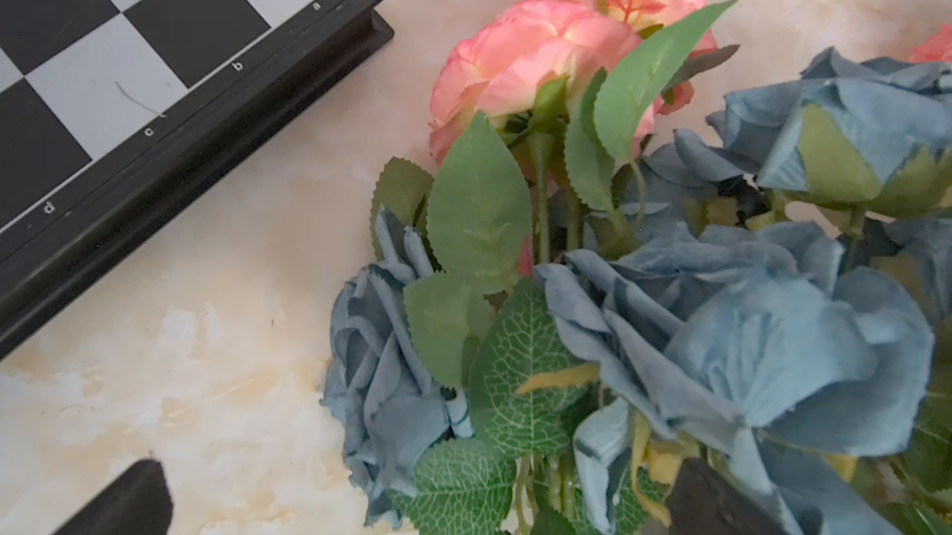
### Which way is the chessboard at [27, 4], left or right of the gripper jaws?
Left.

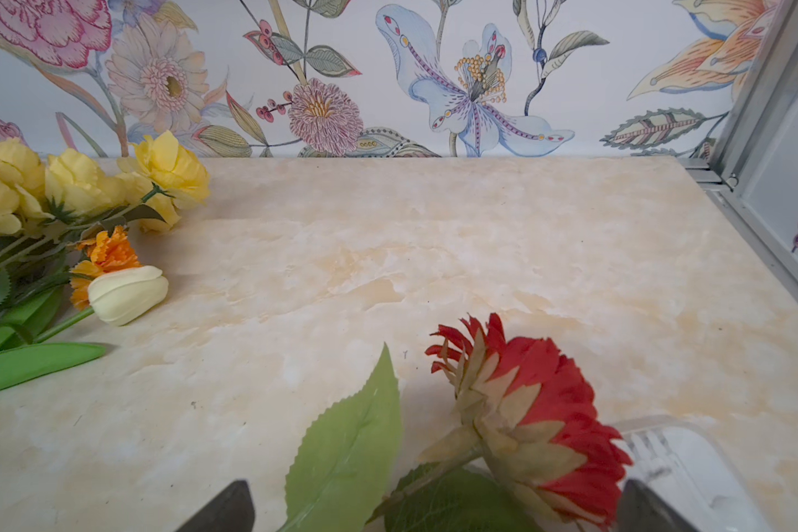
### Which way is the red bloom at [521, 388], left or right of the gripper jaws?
Right.

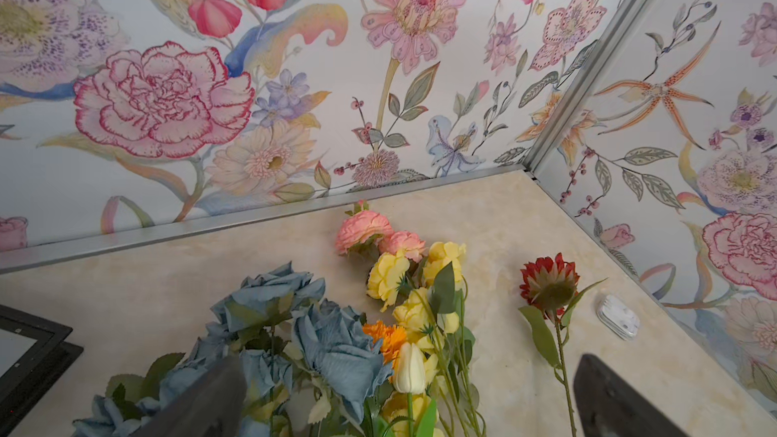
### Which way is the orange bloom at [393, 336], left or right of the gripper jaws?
Left.

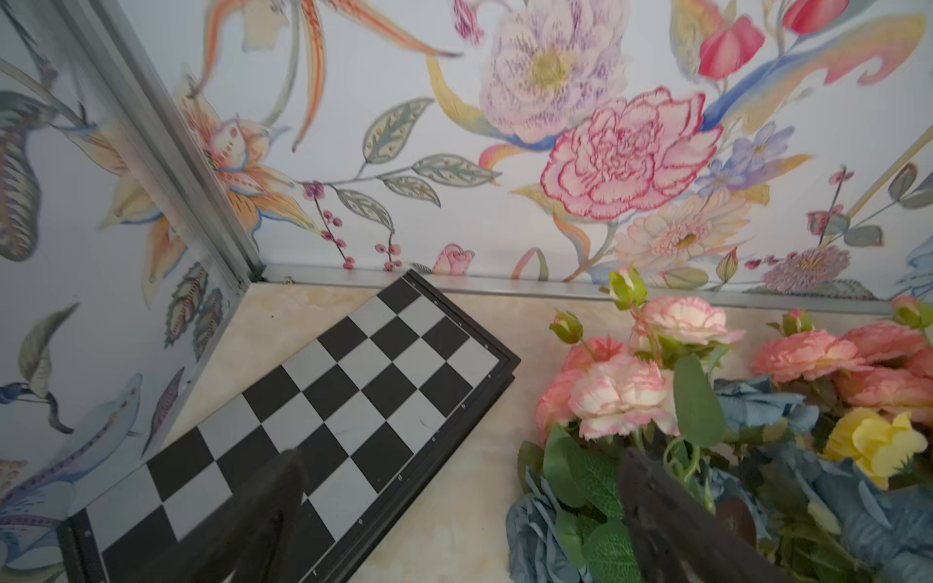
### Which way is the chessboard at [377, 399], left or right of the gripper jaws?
Left.

